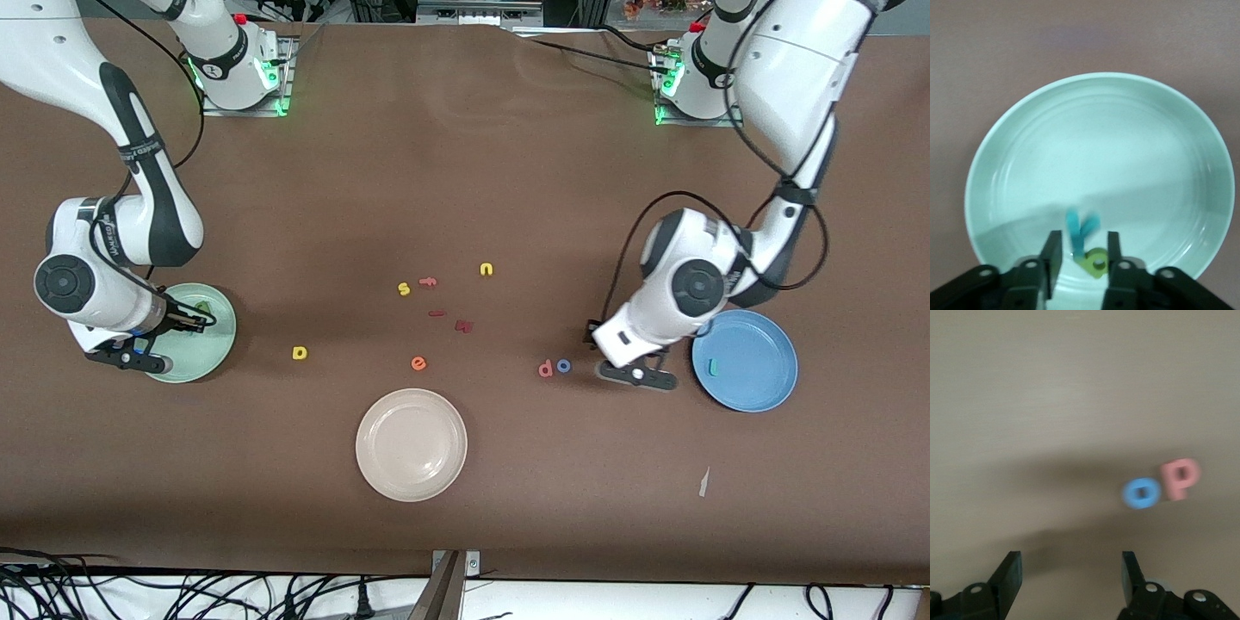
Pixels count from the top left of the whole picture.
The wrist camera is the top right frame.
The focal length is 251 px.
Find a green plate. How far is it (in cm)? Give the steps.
Pixel: (1152, 129)
Endpoints: (967, 230), (1226, 148)
Size in the image = sqrt((1226 - 967)^2 + (230 - 148)^2) = 272 px
Physical size: about 19.3 cm
Distance from the camera = focal length * physical size / size in the image = 251 * 19.3 / 272 = 17.8 cm
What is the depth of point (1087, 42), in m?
0.177
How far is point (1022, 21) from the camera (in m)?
0.169
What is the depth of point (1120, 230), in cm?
21.1
